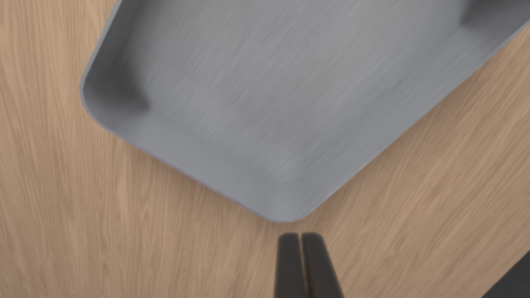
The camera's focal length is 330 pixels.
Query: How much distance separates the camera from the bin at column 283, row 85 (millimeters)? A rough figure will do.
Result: 296 mm.
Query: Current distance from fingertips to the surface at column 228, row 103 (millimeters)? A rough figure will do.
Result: 229 mm.
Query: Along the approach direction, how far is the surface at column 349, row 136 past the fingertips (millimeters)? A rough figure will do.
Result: 197 mm.
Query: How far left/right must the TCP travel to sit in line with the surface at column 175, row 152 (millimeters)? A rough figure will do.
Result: 86 mm to the left.
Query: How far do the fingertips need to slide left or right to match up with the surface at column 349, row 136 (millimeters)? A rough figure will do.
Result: 73 mm to the right.
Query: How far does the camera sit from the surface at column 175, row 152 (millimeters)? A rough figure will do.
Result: 287 mm.
